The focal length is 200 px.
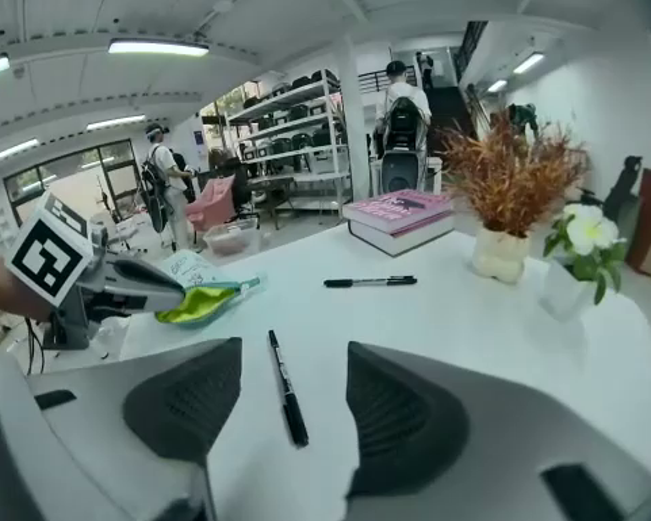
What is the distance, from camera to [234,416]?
16.0 centimetres

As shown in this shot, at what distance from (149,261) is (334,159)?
9.761 ft

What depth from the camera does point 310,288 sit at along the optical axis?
1.116 feet

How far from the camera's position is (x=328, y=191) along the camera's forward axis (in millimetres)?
3412

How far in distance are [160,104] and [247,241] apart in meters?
3.795

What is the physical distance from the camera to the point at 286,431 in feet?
0.499

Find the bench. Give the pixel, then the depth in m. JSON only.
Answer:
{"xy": [463, 322], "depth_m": 0.244}

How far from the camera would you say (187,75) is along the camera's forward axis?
7.247ft

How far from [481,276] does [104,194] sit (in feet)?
19.880

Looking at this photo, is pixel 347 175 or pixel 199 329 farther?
pixel 347 175

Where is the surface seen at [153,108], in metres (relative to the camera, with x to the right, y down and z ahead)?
(-3.463, -3.160, 2.671)

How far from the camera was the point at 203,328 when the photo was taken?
0.865ft

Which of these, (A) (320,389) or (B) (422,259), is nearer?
(A) (320,389)

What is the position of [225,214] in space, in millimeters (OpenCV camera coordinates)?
(-1334, -615, 2487)

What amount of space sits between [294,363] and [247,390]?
2.33 inches

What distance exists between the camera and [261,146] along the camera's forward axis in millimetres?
3018

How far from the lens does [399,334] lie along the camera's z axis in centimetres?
24.3

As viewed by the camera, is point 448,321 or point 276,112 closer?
point 448,321

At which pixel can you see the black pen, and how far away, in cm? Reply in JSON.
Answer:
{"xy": [293, 416], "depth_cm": 16.0}
